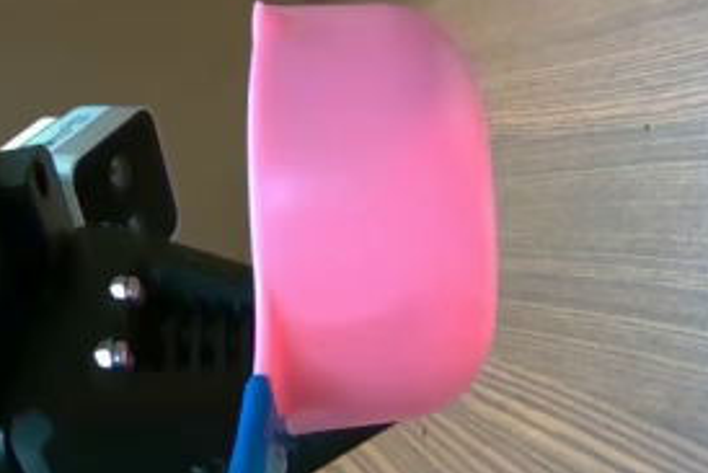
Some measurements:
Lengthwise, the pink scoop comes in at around 6.0 centimeters.
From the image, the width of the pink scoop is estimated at 3.2 centimeters.
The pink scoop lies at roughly 11.0 centimeters from the camera.
